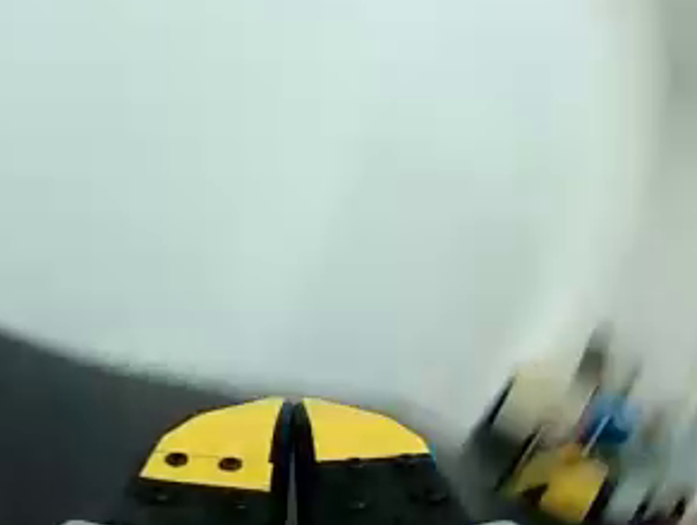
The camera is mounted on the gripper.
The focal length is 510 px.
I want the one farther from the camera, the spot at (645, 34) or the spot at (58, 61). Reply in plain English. Looks like the spot at (645, 34).
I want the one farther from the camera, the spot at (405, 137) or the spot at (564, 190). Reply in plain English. Looks like the spot at (564, 190).
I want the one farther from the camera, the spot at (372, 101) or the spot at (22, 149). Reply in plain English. Looks like the spot at (372, 101).
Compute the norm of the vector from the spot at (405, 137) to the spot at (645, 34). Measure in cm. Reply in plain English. I'd say 110.5 cm.
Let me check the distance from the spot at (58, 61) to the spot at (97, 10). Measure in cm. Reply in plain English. It comes to 5.1 cm.
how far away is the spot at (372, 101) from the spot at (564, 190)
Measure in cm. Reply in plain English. approx 61.0 cm
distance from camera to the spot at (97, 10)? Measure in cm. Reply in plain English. 33.0 cm from the camera.
